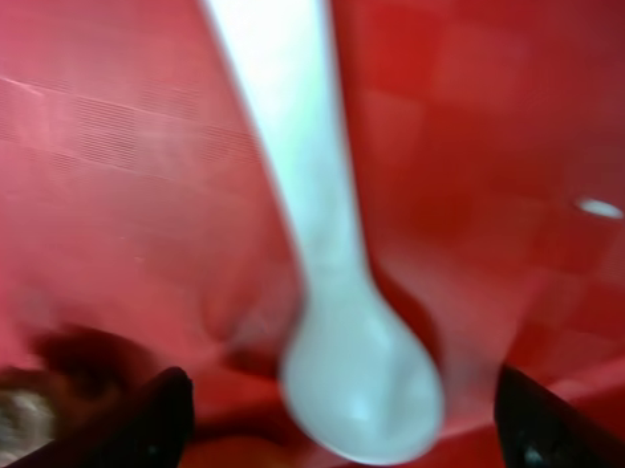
3D distance between the white spoon seen at (319, 192) and the spot at (230, 224) - 2.1 centimetres.
range to the white spoon seen at (319, 192) - 7.8 centimetres.
the spot at (323, 176) camera depth - 7.7 centimetres.
the spot at (129, 230) depth (from camera) - 9.5 centimetres.
the spot at (491, 345) vs the spot at (546, 19) nearer - The spot at (546, 19).
